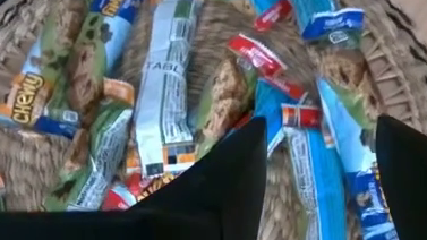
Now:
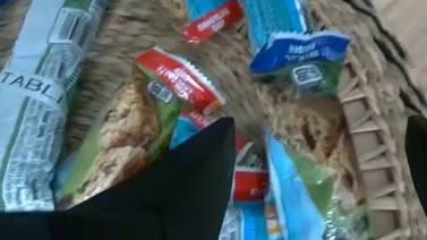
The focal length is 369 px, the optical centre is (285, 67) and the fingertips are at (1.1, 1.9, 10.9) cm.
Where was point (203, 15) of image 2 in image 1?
[264, 11]
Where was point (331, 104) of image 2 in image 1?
[356, 54]
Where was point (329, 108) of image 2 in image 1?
[355, 56]
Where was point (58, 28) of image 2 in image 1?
[174, 31]
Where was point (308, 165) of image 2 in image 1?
[345, 94]
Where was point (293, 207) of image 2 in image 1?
[339, 122]
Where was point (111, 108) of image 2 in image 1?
[216, 75]
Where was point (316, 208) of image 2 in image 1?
[354, 120]
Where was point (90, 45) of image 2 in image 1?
[192, 41]
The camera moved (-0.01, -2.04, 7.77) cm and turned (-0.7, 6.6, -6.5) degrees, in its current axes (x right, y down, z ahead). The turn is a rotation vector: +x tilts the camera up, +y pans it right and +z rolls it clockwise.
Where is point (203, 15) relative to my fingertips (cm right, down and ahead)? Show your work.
Same point in image 1: (264, 11)
Lens distortion: small
Without the rotation = (264, 11) rotated by (0.7, -6.6, 6.5) degrees = (228, 1)
Disparity in x = 228 - 203 = 25 px
Pixels from centre = 228 - 285 = -57 px
Depth = (focal length × move right - pixels from centre × move ahead) / disparity = (369 × (-0.01) - (-57) × 7.77) / 25 = (-3.69 - (-442.89)) / 25 = 439.2 / 25 = 17.6 cm
Right of the camera = (x - centre x) × depth / focal length = (203 - 285) × 17.6 / 369 = -3.9 cm
Down from the camera = (y - centre y) × depth / focal length = (15 - 67) × 17.6 / 369 = -2.5 cm
From the fingertips = (right, down, depth) - fingertips = (-3.9, -2.5, 17.6) - (1.1, 1.9, 10.9) = (-5.0, -4.4, 6.7) cm
Between the fingers? no
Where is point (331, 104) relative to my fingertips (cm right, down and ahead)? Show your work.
Same point in image 1: (356, 54)
Lens distortion: small
Without the rotation = (356, 54) rotated by (0.7, -6.6, 6.5) degrees = (314, 55)
Disparity in y = 55 - 104 = -49 px
Pixels from centre = 55 - 67 = -12 px
Depth = (focal length × move down - pixels from centre × move ahead) / disparity = (369 × (-2.04) - (-12) × 7.77) / (-49) = (-752.76 - (-93.24)) / (-49) = -659.52 / (-49) = 13.5 cm
Right of the camera = (x - centre x) × depth / focal length = (331 - 285) × 13.5 / 369 = 1.7 cm
Down from the camera = (y - centre y) × depth / focal length = (104 - 67) × 13.5 / 369 = 1.4 cm
From the fingertips = (right, down, depth) - fingertips = (1.7, 1.4, 13.5) - (1.1, 1.9, 10.9) = (0.6, -0.5, 2.6) cm
Between the fingers? no
